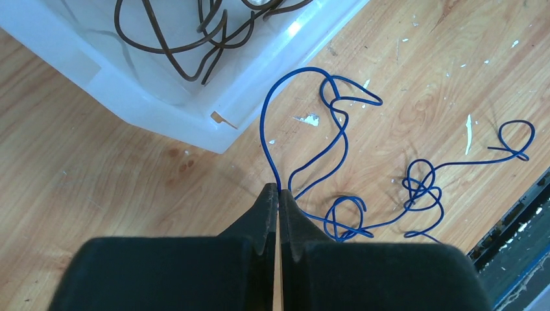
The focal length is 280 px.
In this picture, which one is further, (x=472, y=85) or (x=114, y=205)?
(x=472, y=85)

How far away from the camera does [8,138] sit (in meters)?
0.135

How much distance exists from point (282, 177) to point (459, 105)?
0.475ft

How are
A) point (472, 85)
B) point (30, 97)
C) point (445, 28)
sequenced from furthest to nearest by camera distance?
1. point (472, 85)
2. point (445, 28)
3. point (30, 97)

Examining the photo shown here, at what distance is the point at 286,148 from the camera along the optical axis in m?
0.180

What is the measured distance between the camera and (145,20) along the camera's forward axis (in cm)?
12.9

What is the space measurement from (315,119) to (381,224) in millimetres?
109

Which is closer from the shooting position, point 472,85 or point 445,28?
point 445,28

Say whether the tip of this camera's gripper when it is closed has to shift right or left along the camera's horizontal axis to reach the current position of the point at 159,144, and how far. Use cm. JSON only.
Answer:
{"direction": "left", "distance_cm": 6.7}

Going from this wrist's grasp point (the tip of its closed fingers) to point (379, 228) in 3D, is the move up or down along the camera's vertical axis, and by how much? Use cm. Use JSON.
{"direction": "down", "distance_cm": 3.9}

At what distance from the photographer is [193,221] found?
17.9 centimetres

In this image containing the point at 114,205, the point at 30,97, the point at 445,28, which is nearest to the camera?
the point at 30,97

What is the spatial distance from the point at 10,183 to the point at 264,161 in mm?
134

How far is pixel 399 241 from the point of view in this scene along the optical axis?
0.786 ft

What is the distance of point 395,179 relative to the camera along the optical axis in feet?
0.706

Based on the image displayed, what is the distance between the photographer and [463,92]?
205 mm

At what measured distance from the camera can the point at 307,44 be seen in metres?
0.122

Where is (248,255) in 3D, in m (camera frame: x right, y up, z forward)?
(-0.004, -0.013, 0.038)

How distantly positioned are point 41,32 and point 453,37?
0.218 metres

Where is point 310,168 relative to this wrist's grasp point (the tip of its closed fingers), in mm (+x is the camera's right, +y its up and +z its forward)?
(21, 11, 41)

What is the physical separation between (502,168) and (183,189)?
26.7 centimetres

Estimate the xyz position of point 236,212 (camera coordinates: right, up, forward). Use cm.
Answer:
(-2.9, -3.6, 18.5)

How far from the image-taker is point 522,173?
0.256 metres

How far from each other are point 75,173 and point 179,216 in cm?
6.0

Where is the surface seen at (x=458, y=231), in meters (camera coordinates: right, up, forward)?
(0.166, -0.068, 0.259)

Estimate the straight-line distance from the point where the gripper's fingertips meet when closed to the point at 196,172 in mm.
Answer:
54

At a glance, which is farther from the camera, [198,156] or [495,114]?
[495,114]
